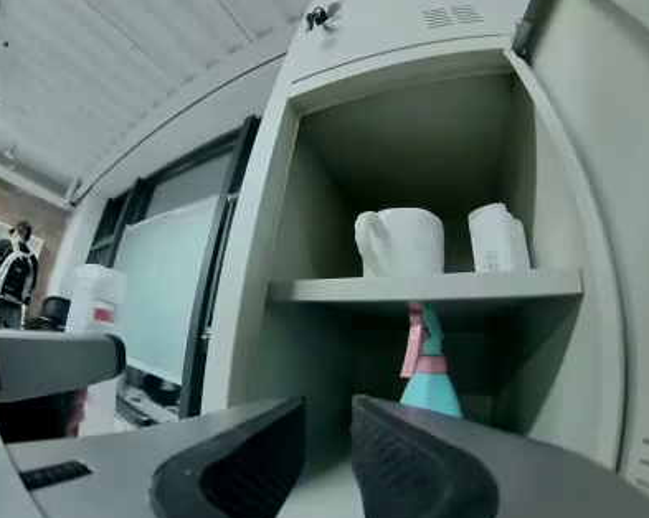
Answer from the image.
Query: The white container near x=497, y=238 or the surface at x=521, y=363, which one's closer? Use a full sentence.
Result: Of the surface at x=521, y=363 and the white container near x=497, y=238, the one in front from the camera's view is the white container near x=497, y=238.
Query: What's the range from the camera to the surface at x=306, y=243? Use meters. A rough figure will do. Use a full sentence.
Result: From where the picture was taken, the surface at x=306, y=243 is about 0.33 meters away.
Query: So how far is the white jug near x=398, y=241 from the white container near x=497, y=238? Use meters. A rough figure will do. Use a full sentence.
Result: A straight line from the white jug near x=398, y=241 to the white container near x=497, y=238 would be 0.10 meters long.
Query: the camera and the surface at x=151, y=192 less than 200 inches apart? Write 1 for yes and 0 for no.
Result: 1
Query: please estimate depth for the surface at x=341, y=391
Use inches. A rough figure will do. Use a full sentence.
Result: Along the camera's viewing axis, the surface at x=341, y=391 is 16 inches out.
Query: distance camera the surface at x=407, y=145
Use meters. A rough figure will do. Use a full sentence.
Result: From the lens, the surface at x=407, y=145 is about 0.33 meters away.
